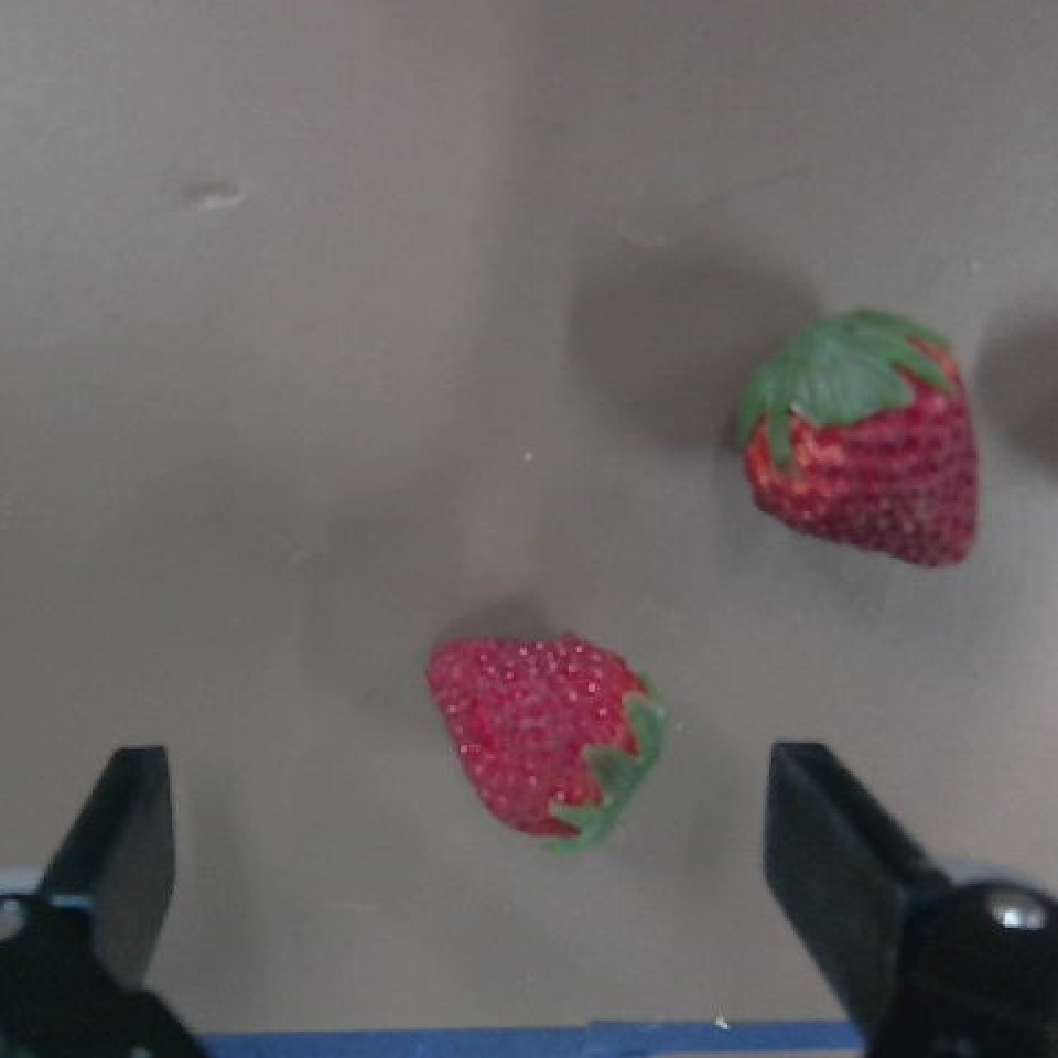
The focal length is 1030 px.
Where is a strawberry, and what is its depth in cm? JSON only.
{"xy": [856, 441], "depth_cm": 13.3}
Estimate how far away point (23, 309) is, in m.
0.140
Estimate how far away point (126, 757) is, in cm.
14.0
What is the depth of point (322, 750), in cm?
17.7
